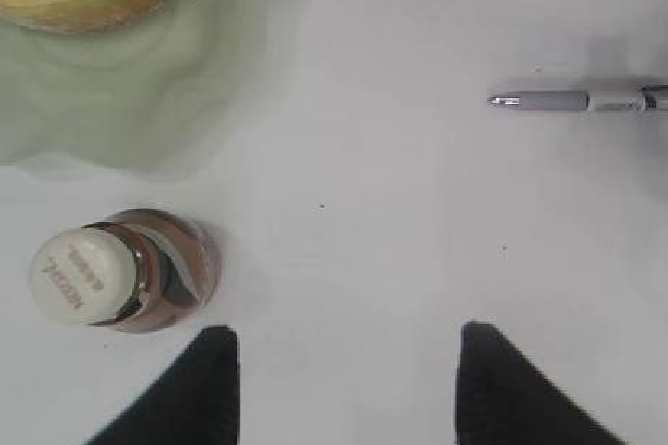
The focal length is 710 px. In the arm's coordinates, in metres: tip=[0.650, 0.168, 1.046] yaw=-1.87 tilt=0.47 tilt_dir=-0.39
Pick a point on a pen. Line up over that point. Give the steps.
Pen: at (581, 100)
Spot straight below the gripper: (318, 295)
Offset right in the image ≈ 0.150 m
Offset up in the image ≈ 0.112 m
Image right, in the arm's axes = (cos(yaw), sin(yaw)) = (cos(-1.87), sin(-1.87)) = (-0.295, -0.956)
Image up, in the arm's axes = (-sin(yaw), cos(yaw)) = (0.956, -0.295)
Move = offset right * image right + offset up * image up = 0.150 * (-0.295, -0.956) + 0.112 * (0.956, -0.295) = (0.063, -0.176) m
New position = tip + move = (0.650, 0.168) + (0.063, -0.176) = (0.713, -0.008) m
Length of the move = sqrt(0.063^2 + (-0.176)^2) = 0.187 m
Already lined up (within 0.02 m)? 0.187 >= 0.02, so no
